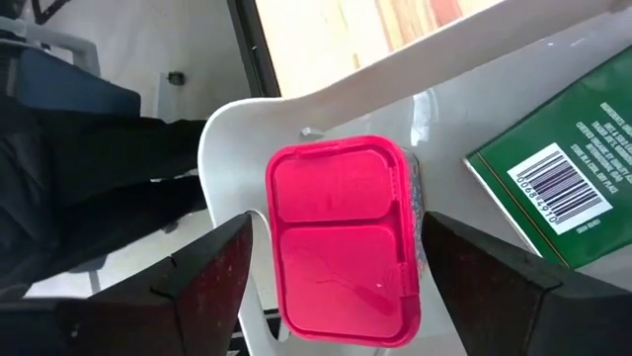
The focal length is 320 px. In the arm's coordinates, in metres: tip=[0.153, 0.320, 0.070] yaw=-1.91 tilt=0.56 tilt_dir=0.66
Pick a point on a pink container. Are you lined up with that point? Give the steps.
Pink container: pixel (341, 237)
Where the gripper would land: (343, 232)
Offset right in the picture: about 0.002 m
Offset up in the picture: about 0.000 m
Picture right, in the arm's axes = (cos(yaw), sin(yaw)) = (cos(-1.91), sin(-1.91)) = (-0.333, -0.943)
Picture up, in the arm's axes = (-sin(yaw), cos(yaw)) = (0.943, -0.333)
Move = offset right * picture right + offset up * picture up = 0.002 * (-0.333, -0.943) + 0.000 * (0.943, -0.333) = (-0.001, -0.002) m
Target = tip + move = (0.153, 0.320) + (-0.001, -0.002) = (0.152, 0.318) m
Distance to move = sqrt((-0.001)^2 + (-0.002)^2) = 0.002 m
Lined up (within 0.02 m)? 0.002 < 0.02, so yes
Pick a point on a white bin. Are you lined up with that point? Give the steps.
White bin: pixel (326, 90)
Where the gripper would land: (343, 232)
Offset right in the picture: about -0.018 m
Offset up in the picture: about 0.053 m
Picture right, in the arm's axes = (cos(yaw), sin(yaw)) = (cos(-1.91), sin(-1.91)) = (-0.333, -0.943)
Picture up, in the arm's axes = (-sin(yaw), cos(yaw)) = (0.943, -0.333)
Move = offset right * picture right + offset up * picture up = -0.018 * (-0.333, -0.943) + 0.053 * (0.943, -0.333) = (0.056, -0.001) m
Target = tip + move = (0.153, 0.320) + (0.056, -0.001) = (0.209, 0.319) m
Distance to move = sqrt(0.056^2 + (-0.001)^2) = 0.056 m
Lined up (within 0.02 m)? 0.056 >= 0.02, so no
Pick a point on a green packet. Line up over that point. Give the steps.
Green packet: pixel (563, 159)
Where the gripper would land: (343, 232)
Offset right in the picture: about 0.068 m
Offset up in the picture: about 0.025 m
Picture right, in the arm's axes = (cos(yaw), sin(yaw)) = (cos(-1.91), sin(-1.91)) = (-0.333, -0.943)
Picture up, in the arm's axes = (-sin(yaw), cos(yaw)) = (0.943, -0.333)
Move = offset right * picture right + offset up * picture up = 0.068 * (-0.333, -0.943) + 0.025 * (0.943, -0.333) = (0.001, -0.072) m
Target = tip + move = (0.153, 0.320) + (0.001, -0.072) = (0.154, 0.248) m
Distance to move = sqrt(0.001^2 + (-0.072)^2) = 0.072 m
Lined up to begin with (within 0.02 m)? 0.072 >= 0.02, so no
